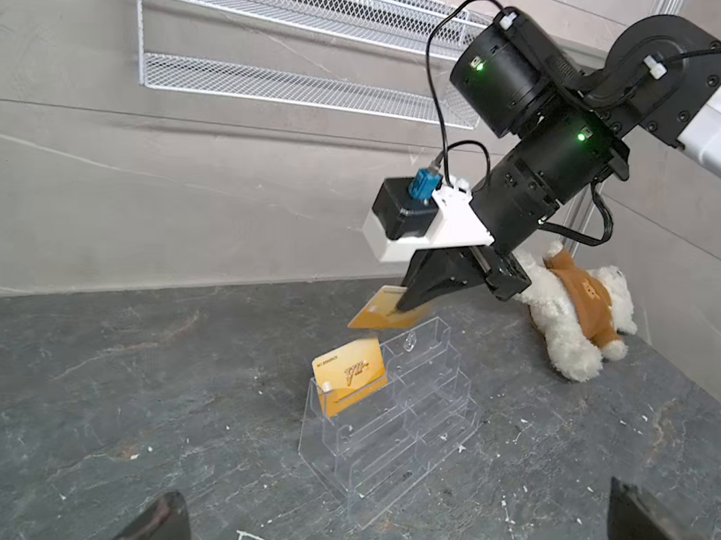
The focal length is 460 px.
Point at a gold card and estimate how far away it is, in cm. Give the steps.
Position in the image: (349, 368)
Opposite edges: (338, 348), (362, 399)
Size in the image = √((362 − 338)² + (399 − 348)²) = 56 px
Real size ≈ 5.7 cm
Depth = focal length × real size ÷ size in the image = 460 × 5.7 ÷ 56 = 46.8 cm
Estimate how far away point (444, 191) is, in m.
0.344
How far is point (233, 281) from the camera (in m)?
0.734
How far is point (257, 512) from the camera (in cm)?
42.0
